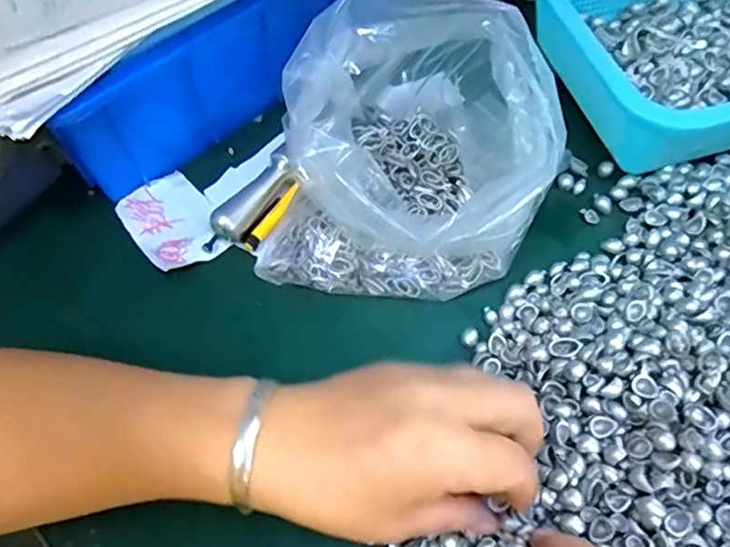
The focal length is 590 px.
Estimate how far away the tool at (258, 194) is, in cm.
37.0
